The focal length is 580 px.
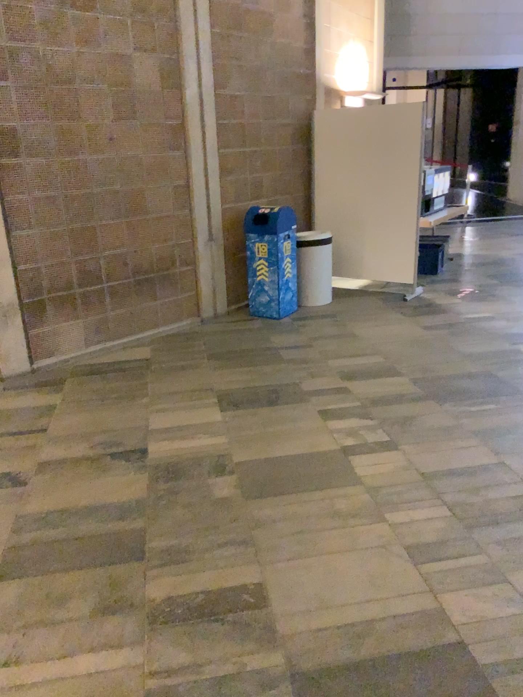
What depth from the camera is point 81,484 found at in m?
2.94

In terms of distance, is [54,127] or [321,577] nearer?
[321,577]

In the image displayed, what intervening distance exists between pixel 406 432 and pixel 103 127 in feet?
10.7

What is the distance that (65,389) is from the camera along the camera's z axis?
414cm

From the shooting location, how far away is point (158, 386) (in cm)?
411

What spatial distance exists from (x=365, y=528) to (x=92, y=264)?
125 inches

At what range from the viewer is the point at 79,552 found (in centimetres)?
243

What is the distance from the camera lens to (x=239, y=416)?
11.8ft

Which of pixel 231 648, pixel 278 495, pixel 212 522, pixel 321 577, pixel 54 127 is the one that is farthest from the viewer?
pixel 54 127

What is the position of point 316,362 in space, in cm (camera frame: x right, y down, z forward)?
(43, 16, 444)

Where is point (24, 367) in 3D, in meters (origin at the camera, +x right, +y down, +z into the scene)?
(-1.82, 0.21, 4.45)

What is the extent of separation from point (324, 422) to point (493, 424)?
97cm

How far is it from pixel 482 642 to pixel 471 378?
2.32 metres

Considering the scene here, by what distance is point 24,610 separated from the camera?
2.15 meters

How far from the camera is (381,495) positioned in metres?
2.74

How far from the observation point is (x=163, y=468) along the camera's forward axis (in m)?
3.05

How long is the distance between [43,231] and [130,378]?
50.8 inches

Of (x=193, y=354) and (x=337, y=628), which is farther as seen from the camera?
(x=193, y=354)

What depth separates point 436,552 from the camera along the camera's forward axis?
7.69 ft

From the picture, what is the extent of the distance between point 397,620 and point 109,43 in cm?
436

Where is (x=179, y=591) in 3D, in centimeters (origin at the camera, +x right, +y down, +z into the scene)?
(-31, 95, 219)

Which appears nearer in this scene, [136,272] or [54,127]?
[54,127]

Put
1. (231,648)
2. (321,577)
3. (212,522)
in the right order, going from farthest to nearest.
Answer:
(212,522) > (321,577) > (231,648)
